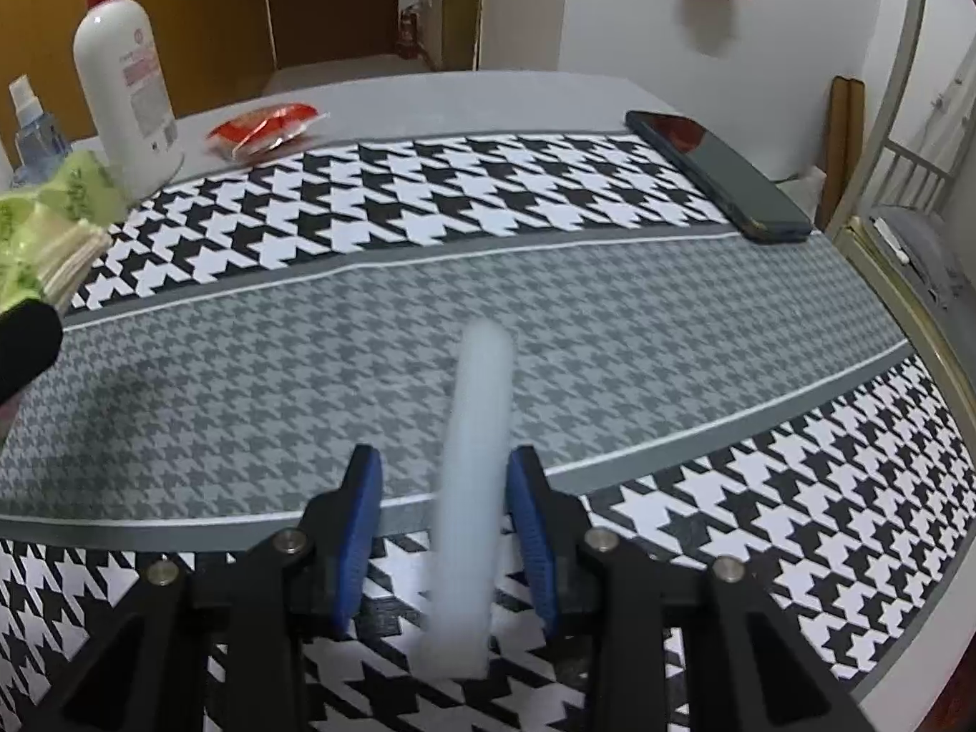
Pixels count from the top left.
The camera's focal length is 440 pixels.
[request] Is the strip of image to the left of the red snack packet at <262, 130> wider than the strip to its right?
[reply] no
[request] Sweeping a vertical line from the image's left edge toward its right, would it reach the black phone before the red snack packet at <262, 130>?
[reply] no
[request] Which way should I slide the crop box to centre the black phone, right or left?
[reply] right
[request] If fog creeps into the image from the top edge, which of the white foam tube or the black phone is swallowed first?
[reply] the black phone
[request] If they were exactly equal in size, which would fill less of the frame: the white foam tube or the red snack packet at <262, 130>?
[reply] the red snack packet
